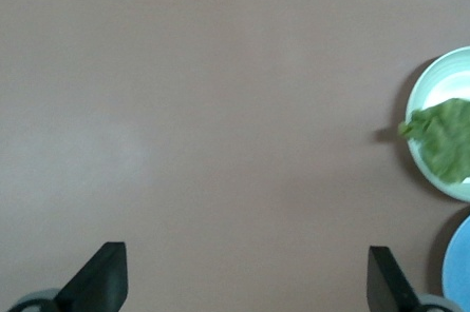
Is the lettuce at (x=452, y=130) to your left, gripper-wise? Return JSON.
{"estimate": false}
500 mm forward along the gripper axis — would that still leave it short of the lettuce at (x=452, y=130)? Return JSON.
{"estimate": false}
